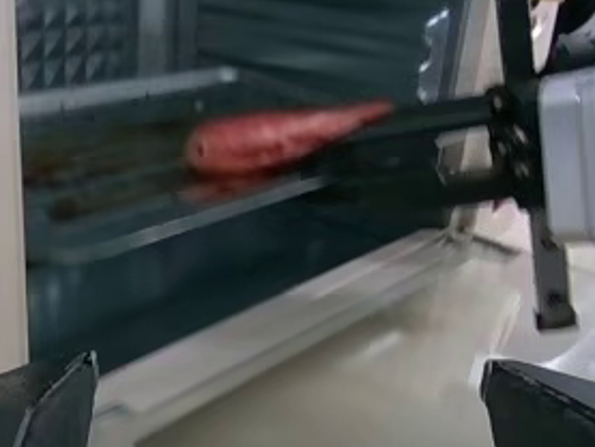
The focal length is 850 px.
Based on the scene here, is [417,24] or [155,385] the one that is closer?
[155,385]

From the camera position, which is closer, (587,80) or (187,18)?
(587,80)

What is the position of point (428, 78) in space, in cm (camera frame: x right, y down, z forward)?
(6.0, -6.6, 41.0)

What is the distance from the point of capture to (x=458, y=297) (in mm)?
417

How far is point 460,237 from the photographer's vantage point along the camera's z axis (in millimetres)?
383

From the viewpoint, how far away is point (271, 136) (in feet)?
0.97

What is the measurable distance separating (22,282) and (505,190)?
0.16 meters

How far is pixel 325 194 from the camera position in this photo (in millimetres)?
316

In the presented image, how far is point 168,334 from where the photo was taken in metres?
0.27

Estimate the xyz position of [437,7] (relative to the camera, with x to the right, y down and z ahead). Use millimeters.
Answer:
(62, -96, 401)

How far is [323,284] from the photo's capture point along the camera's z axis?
0.31 metres

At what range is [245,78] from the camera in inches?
18.86

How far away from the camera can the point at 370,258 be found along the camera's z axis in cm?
34.6

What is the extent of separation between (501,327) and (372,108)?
0.14 metres

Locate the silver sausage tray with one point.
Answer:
(127,168)

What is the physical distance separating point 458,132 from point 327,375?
4.15 inches

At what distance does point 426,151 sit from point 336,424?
10.1cm
